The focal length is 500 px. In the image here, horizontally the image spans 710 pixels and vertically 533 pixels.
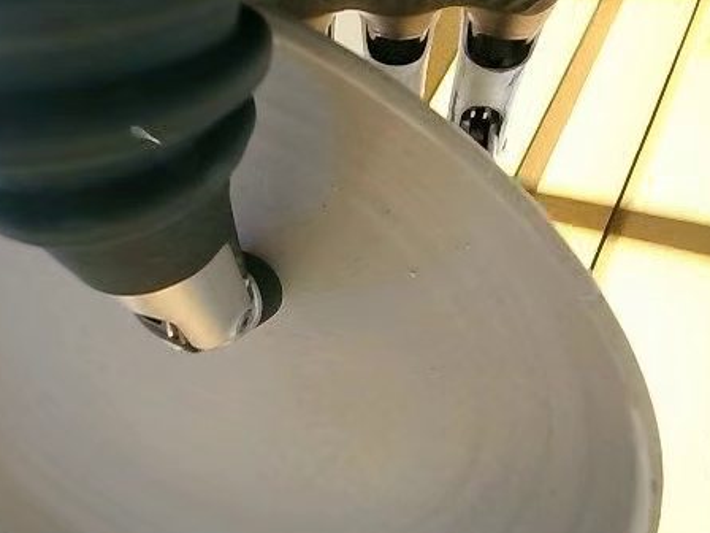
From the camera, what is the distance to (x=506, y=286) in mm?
94

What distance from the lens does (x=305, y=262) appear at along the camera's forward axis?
0.380 ft

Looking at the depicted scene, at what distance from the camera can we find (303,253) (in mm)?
114

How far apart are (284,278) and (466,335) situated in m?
0.04

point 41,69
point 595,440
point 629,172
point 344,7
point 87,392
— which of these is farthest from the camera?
point 629,172

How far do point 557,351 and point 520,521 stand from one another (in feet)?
0.19

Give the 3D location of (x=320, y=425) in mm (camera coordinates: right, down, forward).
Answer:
(-10, 48, 150)

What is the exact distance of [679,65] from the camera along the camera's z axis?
2.839 ft

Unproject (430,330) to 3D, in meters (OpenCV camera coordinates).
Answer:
(0.017, 0.014, 0.115)

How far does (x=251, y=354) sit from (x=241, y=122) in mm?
90

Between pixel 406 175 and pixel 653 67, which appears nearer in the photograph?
pixel 406 175

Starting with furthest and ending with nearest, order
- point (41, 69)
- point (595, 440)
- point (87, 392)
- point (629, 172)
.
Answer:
point (629, 172), point (87, 392), point (595, 440), point (41, 69)

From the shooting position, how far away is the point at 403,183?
8.8 cm

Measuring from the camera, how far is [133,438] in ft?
0.54

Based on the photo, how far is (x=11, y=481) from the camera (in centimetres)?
16.5

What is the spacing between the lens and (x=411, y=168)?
0.279 ft

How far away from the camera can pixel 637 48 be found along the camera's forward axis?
0.92 metres

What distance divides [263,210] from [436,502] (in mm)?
97

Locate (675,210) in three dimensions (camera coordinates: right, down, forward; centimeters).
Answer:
(45.5, -8.0, 75.6)

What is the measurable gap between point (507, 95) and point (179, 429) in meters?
0.14

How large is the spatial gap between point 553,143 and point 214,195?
932mm

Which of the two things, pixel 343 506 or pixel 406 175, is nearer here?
pixel 406 175

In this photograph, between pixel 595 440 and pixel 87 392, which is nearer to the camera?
pixel 595 440
